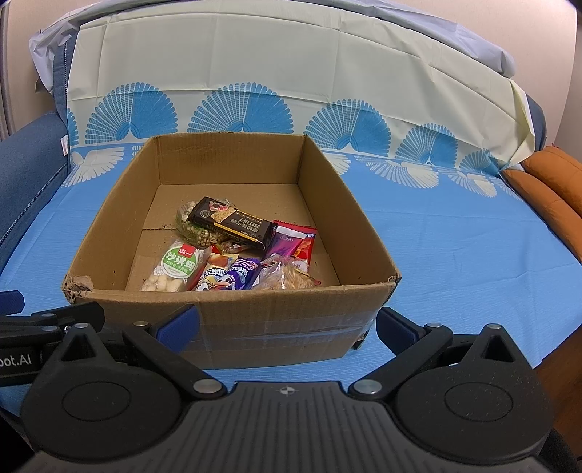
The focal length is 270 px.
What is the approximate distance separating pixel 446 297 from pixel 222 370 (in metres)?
0.34

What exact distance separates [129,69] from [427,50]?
0.85m

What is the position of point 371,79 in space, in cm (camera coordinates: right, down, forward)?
(22.8, -45.5, 62.6)

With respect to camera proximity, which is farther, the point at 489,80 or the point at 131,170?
the point at 489,80

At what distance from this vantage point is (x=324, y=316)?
21.7 cm

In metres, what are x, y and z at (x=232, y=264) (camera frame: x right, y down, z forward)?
(-0.063, 0.023, 0.306)

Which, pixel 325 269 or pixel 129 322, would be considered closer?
pixel 129 322

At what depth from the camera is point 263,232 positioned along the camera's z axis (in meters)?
0.35

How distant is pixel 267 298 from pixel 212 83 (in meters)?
0.60

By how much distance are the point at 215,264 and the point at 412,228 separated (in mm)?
380

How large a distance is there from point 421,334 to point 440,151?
2.931ft

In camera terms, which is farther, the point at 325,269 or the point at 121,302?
the point at 325,269

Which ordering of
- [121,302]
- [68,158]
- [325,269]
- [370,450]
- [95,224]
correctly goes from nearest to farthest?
[370,450]
[121,302]
[95,224]
[325,269]
[68,158]

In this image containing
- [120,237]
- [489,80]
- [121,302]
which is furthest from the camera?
[489,80]

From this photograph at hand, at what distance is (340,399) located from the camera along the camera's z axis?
52 mm

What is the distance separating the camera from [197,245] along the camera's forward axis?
1.171ft

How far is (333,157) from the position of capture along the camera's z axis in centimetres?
68.7

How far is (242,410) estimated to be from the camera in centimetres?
4.9

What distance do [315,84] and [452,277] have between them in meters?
0.56

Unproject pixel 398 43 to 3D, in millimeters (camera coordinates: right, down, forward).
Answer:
(315, -578, 575)

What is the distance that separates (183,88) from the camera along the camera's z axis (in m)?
0.56

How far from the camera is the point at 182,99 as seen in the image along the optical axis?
56.6 cm

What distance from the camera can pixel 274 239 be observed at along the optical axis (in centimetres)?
33.8
